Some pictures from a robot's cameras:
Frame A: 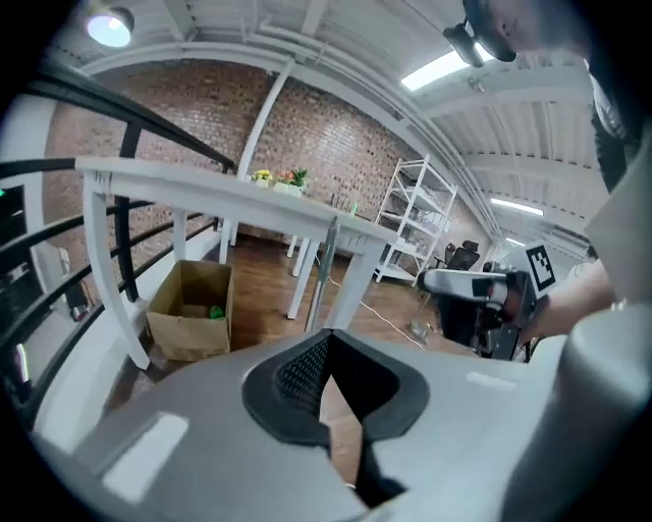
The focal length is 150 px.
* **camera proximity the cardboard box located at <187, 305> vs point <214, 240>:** The cardboard box located at <187, 305>.
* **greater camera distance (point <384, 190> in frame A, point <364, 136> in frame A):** Point <384, 190> in frame A.
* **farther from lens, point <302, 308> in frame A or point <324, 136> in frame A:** Point <324, 136> in frame A.
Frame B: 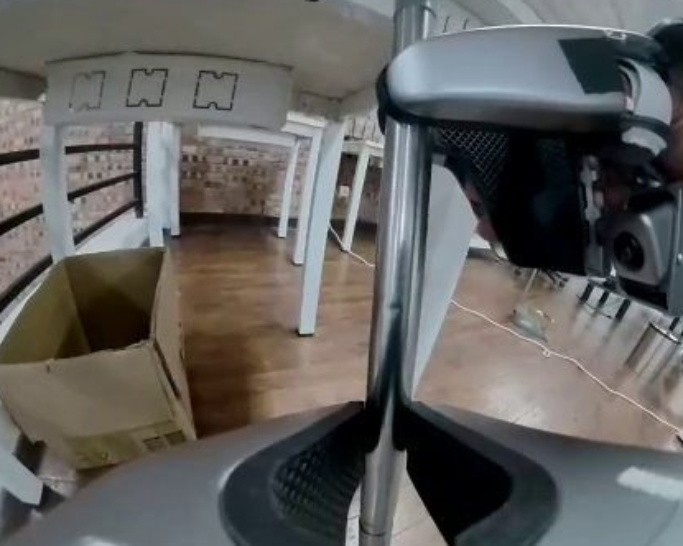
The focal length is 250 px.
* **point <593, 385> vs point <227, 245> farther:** Point <227, 245>.
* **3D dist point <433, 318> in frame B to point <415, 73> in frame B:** 0.26 m.
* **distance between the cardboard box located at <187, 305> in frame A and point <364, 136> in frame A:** 2.65 m.
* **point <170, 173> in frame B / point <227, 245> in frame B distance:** 0.56 m.
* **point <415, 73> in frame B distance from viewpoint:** 0.07 m.
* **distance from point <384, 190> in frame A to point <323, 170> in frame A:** 1.03 m.
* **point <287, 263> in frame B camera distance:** 1.34 m.
